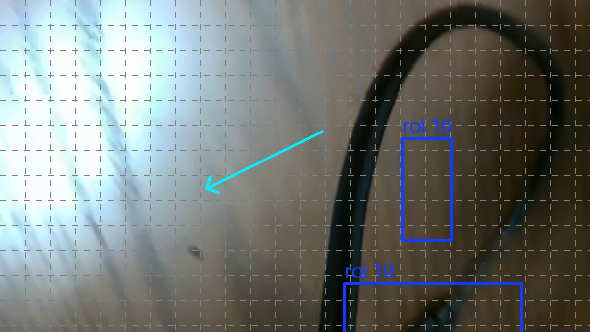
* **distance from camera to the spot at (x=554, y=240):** 19.9 centimeters.
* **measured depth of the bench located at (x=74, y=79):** 19.4 centimeters.
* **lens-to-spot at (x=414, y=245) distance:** 20.3 centimeters.
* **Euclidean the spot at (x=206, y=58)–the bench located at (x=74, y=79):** 4.6 centimeters.
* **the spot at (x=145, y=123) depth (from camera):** 19.7 centimeters.
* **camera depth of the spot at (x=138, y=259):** 21.4 centimeters.
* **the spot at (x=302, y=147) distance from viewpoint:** 19.5 centimeters.
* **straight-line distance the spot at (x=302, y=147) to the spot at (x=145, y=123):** 5.4 centimeters.
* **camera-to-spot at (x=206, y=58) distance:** 18.8 centimeters.
